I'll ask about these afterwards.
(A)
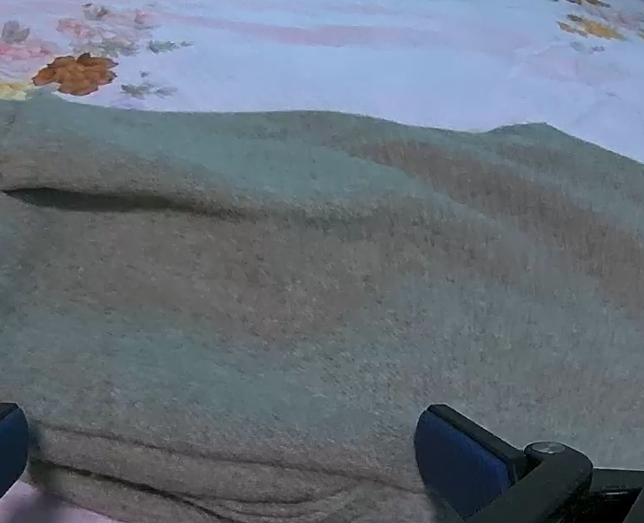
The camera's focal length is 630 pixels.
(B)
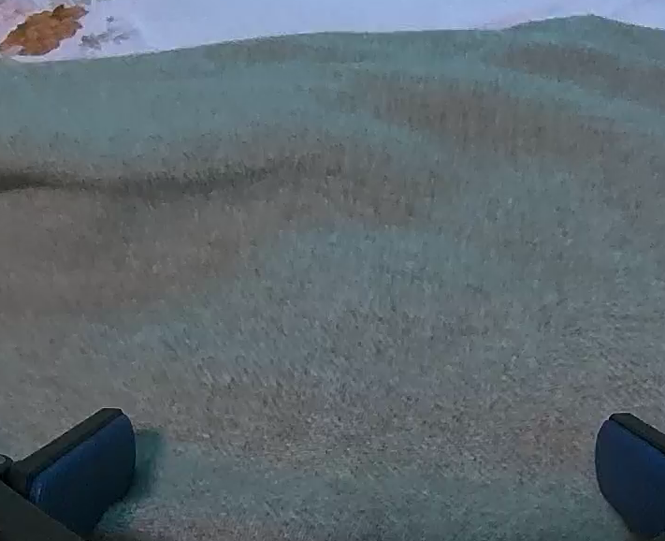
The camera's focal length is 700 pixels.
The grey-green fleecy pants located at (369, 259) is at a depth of 0.19 meters.
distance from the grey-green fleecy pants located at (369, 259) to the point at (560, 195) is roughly 0.06 meters
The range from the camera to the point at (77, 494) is 0.11 meters.
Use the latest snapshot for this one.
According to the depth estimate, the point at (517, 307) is 0.17 meters from the camera.
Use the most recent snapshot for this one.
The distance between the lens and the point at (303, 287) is 0.18 meters.
